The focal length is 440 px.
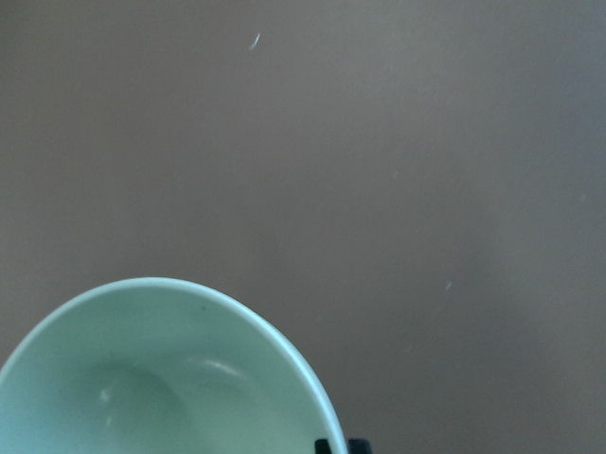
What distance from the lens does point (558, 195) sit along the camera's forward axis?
8.51 inches

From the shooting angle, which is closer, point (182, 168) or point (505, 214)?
point (505, 214)

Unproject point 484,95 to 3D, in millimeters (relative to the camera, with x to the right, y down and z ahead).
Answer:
(96, -70, 233)

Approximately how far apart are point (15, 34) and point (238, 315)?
29.1 cm

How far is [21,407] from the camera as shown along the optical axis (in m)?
0.175

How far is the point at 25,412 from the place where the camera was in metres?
0.175

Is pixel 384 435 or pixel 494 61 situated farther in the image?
pixel 494 61

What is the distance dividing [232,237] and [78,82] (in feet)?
0.533

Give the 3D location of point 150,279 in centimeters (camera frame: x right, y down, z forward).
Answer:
(-6.2, 2.2, 17.6)

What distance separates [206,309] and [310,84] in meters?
0.144

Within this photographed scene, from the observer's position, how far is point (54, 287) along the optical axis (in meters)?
0.269

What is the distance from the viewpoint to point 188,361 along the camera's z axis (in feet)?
0.643

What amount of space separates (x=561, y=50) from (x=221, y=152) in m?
0.192

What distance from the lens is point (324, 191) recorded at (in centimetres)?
23.8

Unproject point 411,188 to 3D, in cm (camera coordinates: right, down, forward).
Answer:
(5.6, -1.9, 23.1)

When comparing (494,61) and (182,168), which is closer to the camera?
(494,61)

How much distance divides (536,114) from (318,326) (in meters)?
0.156

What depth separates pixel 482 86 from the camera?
23.4 centimetres

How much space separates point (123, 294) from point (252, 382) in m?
0.067

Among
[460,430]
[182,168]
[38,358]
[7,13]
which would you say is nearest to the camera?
[38,358]

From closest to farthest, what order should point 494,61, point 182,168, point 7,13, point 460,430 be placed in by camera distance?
point 460,430, point 494,61, point 182,168, point 7,13

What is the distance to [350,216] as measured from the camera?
232mm

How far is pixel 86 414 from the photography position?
0.616ft
